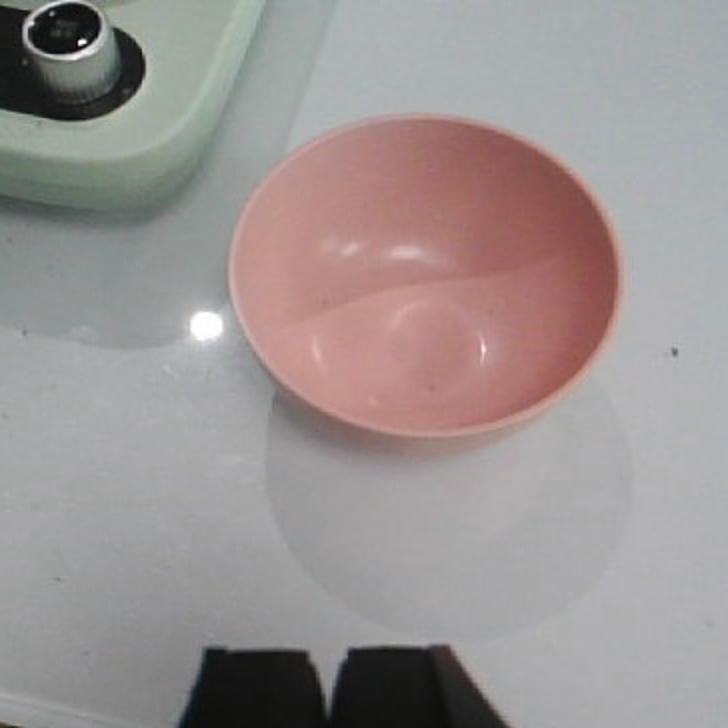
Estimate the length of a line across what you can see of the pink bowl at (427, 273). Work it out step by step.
Physical span ≈ 13.4 cm
Edges: (229, 278), (621, 278)
Span in pixels = 621 - 229 = 392 px
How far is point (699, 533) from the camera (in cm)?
35.8
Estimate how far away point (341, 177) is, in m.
0.36
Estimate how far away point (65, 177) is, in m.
0.37
